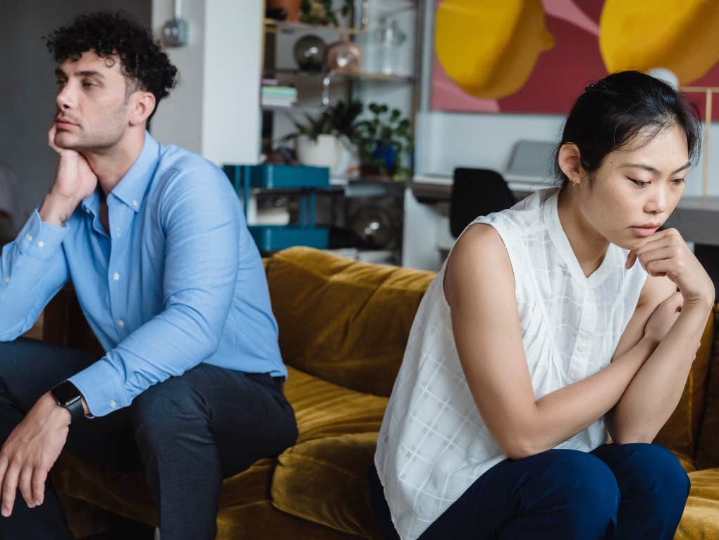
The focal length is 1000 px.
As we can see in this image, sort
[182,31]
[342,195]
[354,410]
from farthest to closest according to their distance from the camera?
[342,195]
[182,31]
[354,410]

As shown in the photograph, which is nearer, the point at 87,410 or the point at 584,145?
the point at 584,145

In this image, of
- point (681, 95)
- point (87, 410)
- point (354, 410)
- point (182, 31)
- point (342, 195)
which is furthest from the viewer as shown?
point (342, 195)

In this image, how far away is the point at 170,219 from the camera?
70.3 inches

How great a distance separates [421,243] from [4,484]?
12.0ft

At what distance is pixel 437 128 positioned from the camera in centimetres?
571

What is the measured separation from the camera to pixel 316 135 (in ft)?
17.1

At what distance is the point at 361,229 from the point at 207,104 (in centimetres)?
138

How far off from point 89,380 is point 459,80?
4214 mm

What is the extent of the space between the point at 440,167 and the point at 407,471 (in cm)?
441

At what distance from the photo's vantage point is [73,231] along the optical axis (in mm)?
1967

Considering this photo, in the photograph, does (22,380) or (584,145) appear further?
(22,380)

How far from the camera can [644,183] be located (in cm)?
132

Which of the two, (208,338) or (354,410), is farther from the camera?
(354,410)

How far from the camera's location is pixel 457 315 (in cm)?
136

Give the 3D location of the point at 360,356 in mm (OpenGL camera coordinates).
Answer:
(3, -200, -2308)

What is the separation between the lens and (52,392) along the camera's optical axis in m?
1.62

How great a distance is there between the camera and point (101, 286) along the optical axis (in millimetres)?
1942

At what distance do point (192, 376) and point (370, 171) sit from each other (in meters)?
3.80

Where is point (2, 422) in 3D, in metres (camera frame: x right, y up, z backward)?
(-0.64, -0.27, -1.82)

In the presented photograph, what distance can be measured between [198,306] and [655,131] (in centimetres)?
80

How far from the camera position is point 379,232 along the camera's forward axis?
17.8 ft

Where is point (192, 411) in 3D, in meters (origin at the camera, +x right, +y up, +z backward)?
(-0.27, -0.23, -1.62)
